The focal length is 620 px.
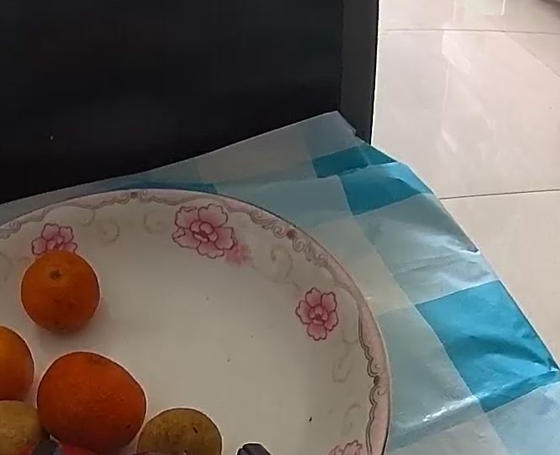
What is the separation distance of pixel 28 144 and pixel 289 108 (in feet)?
0.428

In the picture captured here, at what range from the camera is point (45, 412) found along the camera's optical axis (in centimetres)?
17.7

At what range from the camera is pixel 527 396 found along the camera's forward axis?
0.699 feet

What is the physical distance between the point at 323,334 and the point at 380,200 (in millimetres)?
97

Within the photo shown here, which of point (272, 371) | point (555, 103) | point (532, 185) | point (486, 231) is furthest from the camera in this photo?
point (555, 103)

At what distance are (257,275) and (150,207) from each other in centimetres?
5.4

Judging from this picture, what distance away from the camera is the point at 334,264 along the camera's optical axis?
0.215 m

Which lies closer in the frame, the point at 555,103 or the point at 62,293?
the point at 62,293

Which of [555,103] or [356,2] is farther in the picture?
[555,103]

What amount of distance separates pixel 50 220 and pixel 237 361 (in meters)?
0.098

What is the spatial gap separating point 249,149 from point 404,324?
0.122m

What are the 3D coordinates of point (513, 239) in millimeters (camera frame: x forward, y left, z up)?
(755, -300, -8)

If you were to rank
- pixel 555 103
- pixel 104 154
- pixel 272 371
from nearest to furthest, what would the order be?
pixel 272 371
pixel 104 154
pixel 555 103

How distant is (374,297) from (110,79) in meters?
0.153

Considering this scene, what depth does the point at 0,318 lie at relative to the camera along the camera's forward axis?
227mm

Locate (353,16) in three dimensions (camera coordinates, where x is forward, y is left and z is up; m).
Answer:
(0.289, -0.039, 0.102)

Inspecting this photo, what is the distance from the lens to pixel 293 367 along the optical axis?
211mm

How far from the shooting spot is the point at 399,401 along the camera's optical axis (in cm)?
21.3

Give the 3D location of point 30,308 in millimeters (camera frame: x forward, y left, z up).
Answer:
(218, 93, -30)

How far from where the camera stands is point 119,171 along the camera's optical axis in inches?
12.01

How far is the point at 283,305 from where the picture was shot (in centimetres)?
22.5

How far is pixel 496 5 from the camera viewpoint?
1.505 m

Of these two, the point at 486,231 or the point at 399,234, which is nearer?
the point at 399,234
